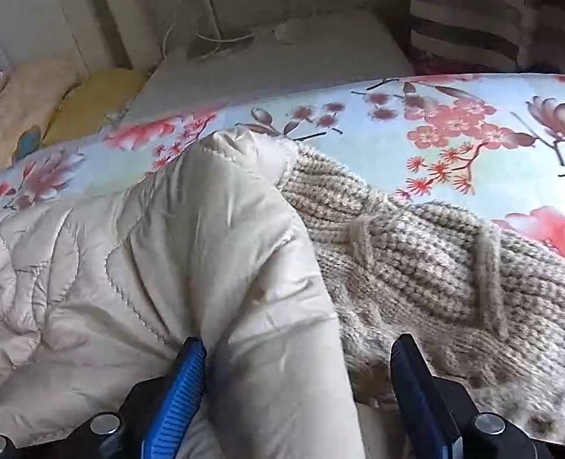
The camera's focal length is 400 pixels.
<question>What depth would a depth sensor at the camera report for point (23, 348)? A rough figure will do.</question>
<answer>13 cm.</answer>
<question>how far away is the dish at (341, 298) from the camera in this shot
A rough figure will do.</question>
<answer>Can't see any dish.</answer>
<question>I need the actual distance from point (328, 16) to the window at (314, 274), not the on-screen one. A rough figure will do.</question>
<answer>No window visible.</answer>
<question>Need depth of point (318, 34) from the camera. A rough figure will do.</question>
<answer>76 cm.</answer>
